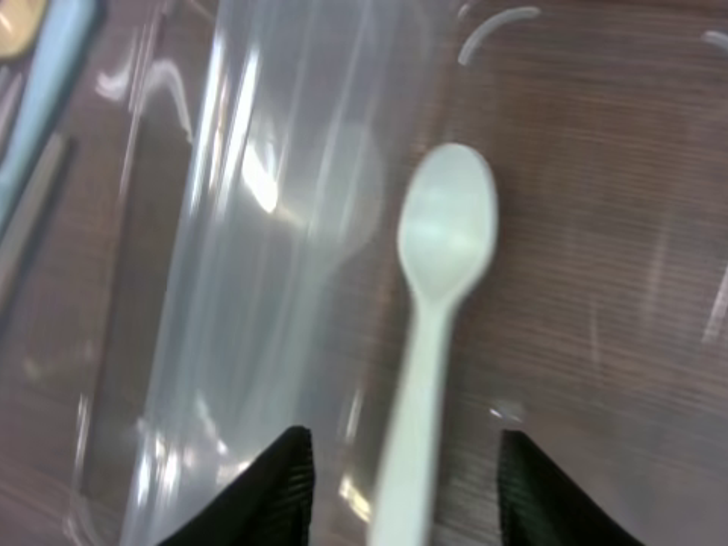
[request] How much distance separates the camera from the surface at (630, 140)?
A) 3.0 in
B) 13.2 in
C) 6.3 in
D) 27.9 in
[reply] C
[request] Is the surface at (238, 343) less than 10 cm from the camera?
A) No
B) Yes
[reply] A
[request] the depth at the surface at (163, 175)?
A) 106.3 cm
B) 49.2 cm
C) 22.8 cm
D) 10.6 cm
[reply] C
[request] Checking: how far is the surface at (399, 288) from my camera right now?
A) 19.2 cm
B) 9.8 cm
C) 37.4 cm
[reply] A
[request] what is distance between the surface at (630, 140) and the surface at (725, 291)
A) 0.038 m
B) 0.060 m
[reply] B
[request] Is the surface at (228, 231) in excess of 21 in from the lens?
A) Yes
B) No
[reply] B
